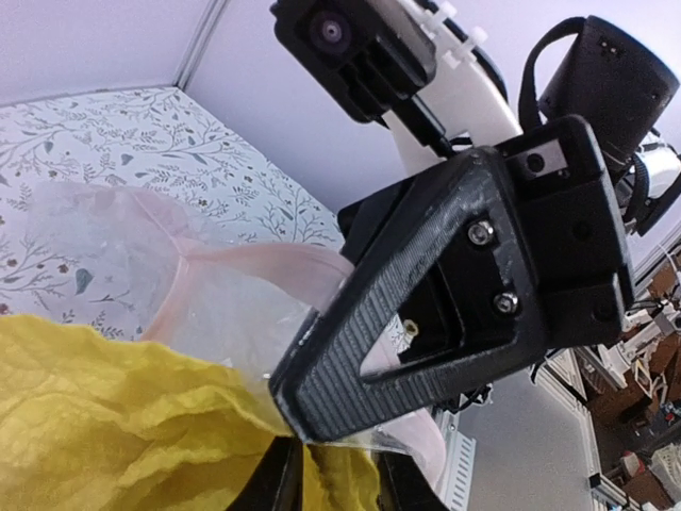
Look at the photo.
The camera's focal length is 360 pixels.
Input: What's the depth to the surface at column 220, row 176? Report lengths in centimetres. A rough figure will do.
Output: about 55 centimetres
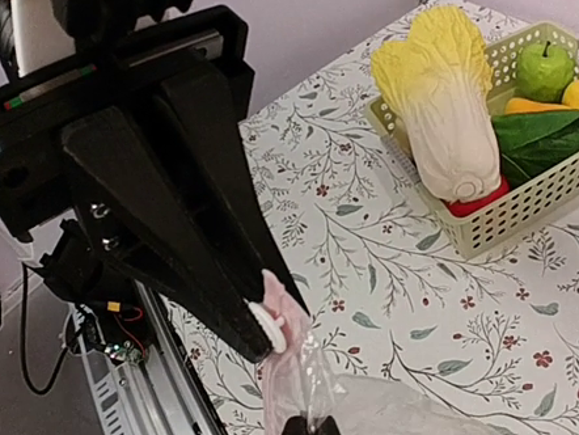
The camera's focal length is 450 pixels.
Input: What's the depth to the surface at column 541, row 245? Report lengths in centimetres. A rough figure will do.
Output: about 40 centimetres
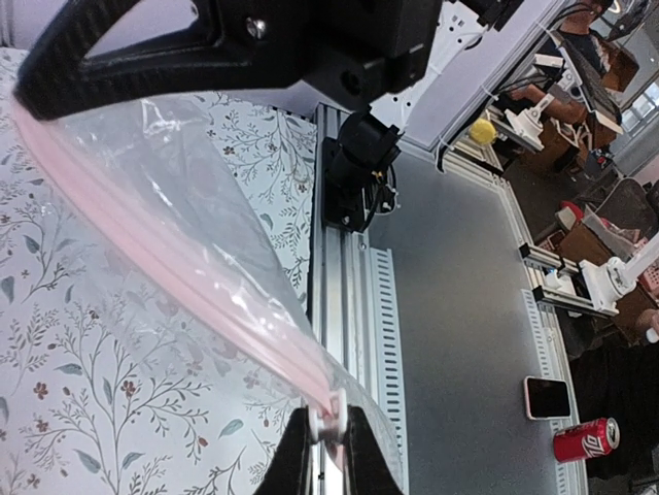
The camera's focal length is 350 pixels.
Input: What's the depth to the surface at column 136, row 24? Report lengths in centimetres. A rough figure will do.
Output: about 50 centimetres
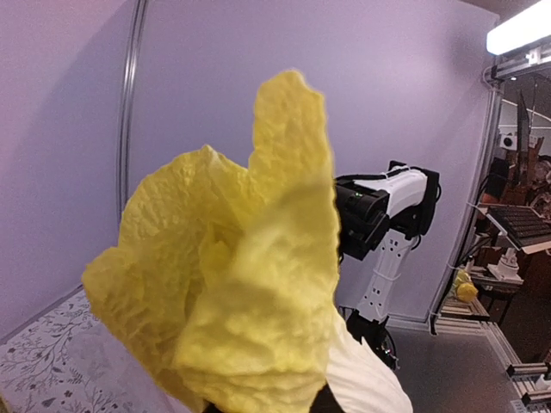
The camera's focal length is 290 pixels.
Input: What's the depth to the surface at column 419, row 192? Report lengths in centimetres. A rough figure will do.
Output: about 43 centimetres
